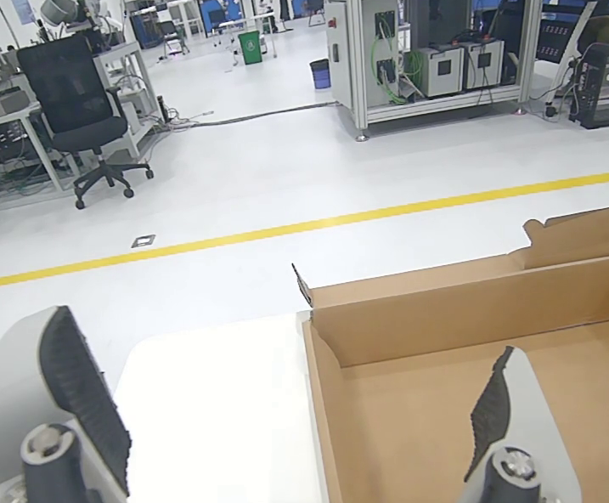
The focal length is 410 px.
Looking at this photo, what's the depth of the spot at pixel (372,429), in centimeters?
32.9 cm.
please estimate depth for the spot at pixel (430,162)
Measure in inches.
That's 105.6 in.
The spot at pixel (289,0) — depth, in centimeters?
Somewhere near 629.1 cm.
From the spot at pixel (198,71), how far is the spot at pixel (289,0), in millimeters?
Around 1694 mm, point to point.
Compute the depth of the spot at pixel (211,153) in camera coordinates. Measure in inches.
It's roughly 135.5 in from the lens.
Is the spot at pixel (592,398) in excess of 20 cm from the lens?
yep
